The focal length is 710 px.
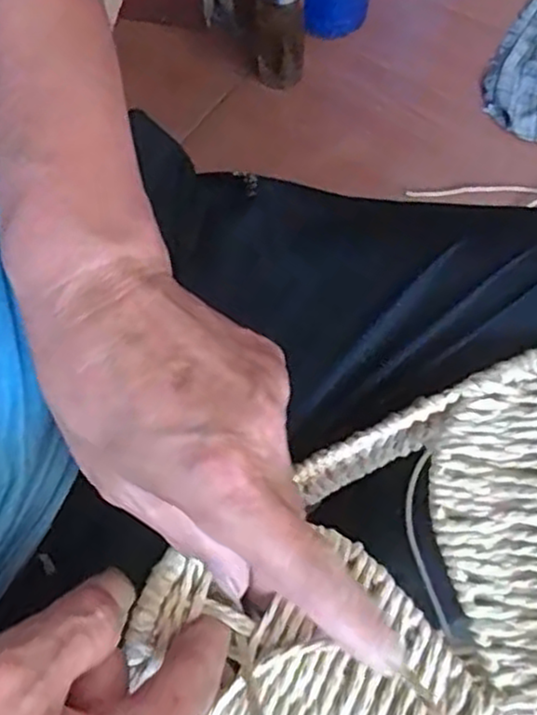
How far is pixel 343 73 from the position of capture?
1013 mm

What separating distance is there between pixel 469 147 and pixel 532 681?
77.3cm

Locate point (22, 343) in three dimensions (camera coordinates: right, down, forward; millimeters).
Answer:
(-110, -8, 316)

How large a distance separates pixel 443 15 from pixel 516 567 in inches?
38.65

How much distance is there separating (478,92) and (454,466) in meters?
0.785

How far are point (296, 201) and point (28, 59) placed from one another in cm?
16.6

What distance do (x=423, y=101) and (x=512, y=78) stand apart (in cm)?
12.1

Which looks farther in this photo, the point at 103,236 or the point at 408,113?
the point at 408,113

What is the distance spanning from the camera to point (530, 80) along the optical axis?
93.8cm

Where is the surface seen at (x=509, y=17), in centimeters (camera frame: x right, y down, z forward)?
(36.0, -51.0, 100.4)

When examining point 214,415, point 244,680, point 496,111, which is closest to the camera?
point 214,415

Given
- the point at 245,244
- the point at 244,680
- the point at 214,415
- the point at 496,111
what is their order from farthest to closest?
1. the point at 496,111
2. the point at 245,244
3. the point at 244,680
4. the point at 214,415

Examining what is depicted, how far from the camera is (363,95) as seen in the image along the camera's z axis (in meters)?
0.999

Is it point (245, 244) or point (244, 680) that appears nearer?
point (244, 680)

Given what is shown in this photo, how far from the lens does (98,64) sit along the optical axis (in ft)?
0.972

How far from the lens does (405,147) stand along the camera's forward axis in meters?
0.949

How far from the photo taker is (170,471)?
0.801 feet

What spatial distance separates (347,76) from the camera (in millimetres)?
1013

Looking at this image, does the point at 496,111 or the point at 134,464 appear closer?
the point at 134,464

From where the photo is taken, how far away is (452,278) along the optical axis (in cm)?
34.8

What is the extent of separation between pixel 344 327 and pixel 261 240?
6.8cm

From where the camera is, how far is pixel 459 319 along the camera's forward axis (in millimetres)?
343

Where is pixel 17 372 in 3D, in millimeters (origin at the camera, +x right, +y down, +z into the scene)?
(-111, 5, 316)
